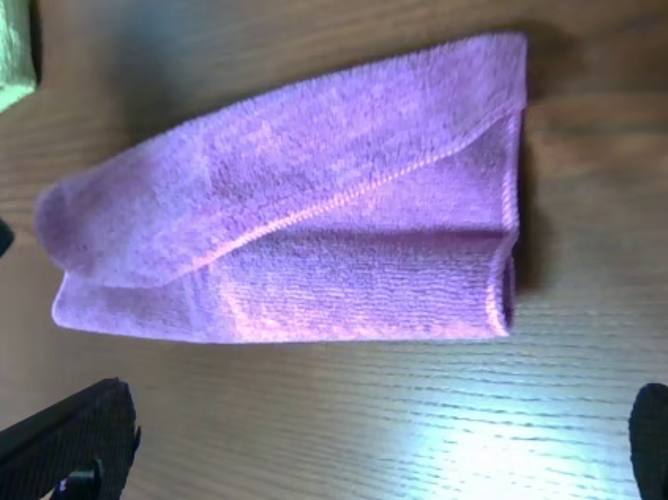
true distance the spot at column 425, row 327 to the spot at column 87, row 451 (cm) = 12.8
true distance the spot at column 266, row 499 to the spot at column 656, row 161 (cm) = 23.9
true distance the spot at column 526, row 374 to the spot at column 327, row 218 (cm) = 10.5
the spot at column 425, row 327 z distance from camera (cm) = 19.2
